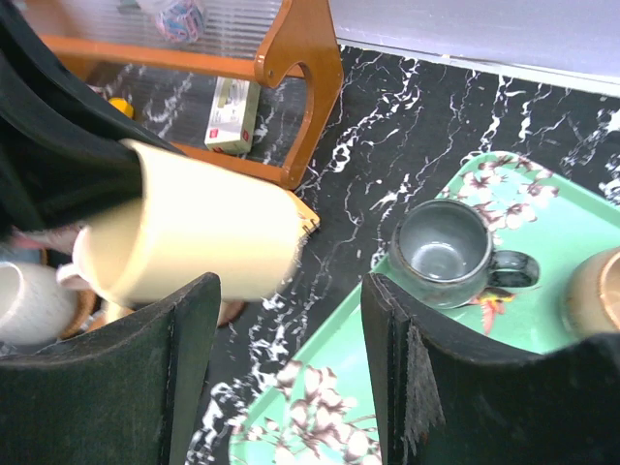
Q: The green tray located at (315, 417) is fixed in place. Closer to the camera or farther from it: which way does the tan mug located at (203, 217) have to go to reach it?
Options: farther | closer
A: farther
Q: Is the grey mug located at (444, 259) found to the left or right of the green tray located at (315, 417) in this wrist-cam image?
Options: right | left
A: right
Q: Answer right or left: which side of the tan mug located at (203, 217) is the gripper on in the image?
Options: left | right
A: right
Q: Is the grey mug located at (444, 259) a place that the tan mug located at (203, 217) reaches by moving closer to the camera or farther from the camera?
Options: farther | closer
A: farther
